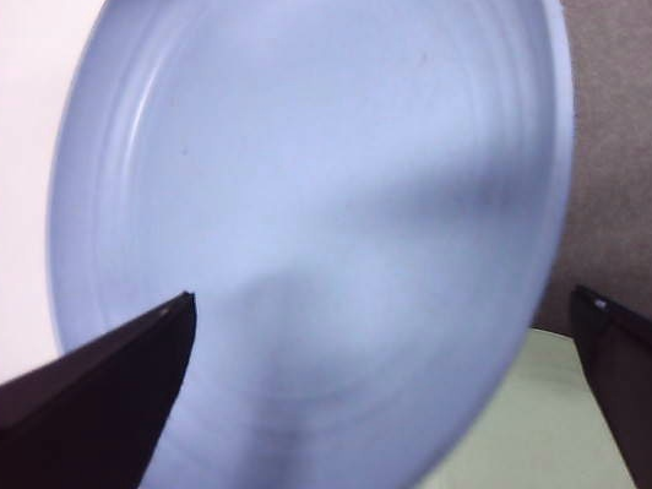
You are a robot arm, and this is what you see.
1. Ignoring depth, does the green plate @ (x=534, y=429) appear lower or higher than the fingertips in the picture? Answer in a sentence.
In the picture, the green plate @ (x=534, y=429) appears lower than the fingertips.
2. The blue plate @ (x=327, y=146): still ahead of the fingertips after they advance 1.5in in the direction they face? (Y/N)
Y
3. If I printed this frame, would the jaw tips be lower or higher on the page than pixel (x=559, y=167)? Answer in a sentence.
The jaw tips are lower in the frame.
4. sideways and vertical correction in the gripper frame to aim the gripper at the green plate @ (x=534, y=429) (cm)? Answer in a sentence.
To line the gripper up with the green plate @ (x=534, y=429) in its own frame, it should move 8.4cm to the right and 15.9cm down.
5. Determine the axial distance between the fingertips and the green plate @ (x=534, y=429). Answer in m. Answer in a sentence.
Along the gripper's pointing direction, the green plate @ (x=534, y=429) lies ahead of the fingertips by 0.131m.
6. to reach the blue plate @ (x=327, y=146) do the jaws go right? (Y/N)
N
